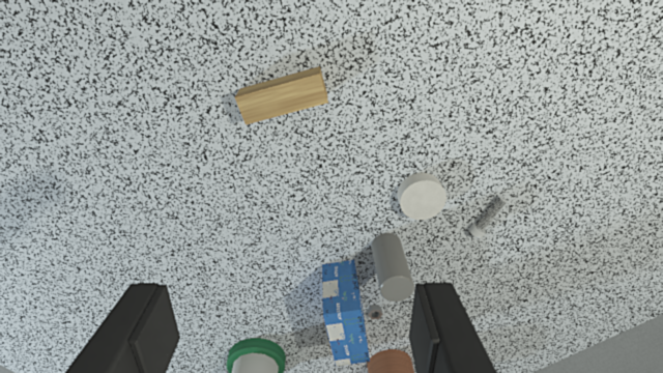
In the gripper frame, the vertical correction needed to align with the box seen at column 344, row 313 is 26.6 cm down.
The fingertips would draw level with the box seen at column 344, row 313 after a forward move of 25.6 cm.
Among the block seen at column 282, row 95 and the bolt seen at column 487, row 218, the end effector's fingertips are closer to the block.
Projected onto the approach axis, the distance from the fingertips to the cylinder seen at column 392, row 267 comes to 27.8 cm.
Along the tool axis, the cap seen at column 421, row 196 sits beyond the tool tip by 32.5 cm.
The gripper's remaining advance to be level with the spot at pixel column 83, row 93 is 33.2 cm.
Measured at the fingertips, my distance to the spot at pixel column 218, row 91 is 35.4 cm.
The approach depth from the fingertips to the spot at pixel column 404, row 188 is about 32.9 cm.
